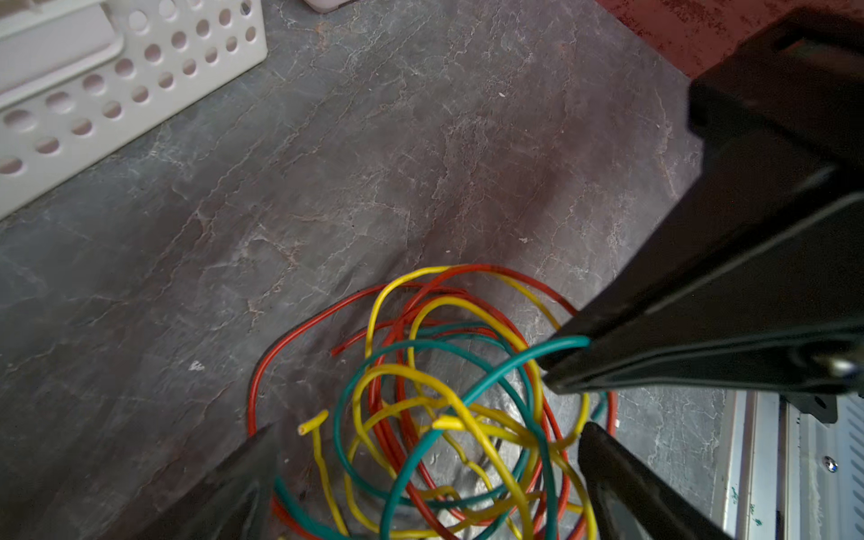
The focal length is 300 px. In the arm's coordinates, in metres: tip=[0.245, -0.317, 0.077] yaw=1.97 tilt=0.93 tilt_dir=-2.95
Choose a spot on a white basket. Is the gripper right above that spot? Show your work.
White basket: pixel (193, 42)
Where the gripper would land: (396, 431)
Gap right in the image ≈ -0.124 m
Gap up in the image ≈ 0.178 m
Image right, in the arm's axes = (cos(yaw), sin(yaw)) = (cos(1.97), sin(1.97)) = (-0.389, 0.921)
Image up, in the arm's axes = (-sin(yaw), cos(yaw)) = (-0.921, -0.389)
Move = gap right × image right + gap up × image up = -0.124 × (-0.389, 0.921) + 0.178 × (-0.921, -0.389) = (-0.116, -0.183) m
New position = tip + move = (0.245, -0.317) + (-0.116, -0.183) = (0.129, -0.500) m
Length of the move = √((-0.116)² + (-0.183)²) = 0.217 m
Lined up (within 0.02 m)? 0.217 ≥ 0.02, so no
